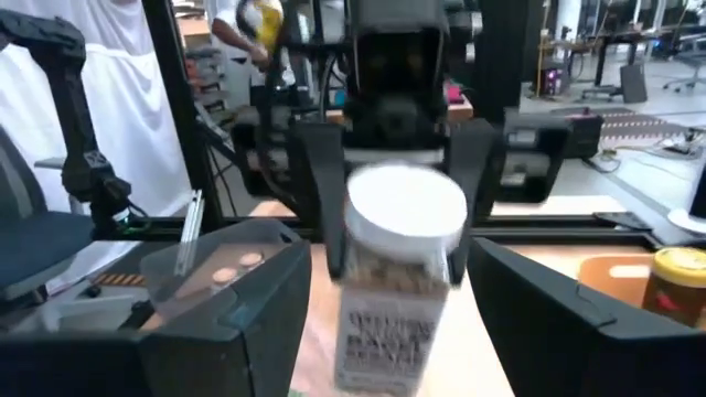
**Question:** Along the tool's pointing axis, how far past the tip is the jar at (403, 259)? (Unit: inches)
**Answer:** 0.6 inches

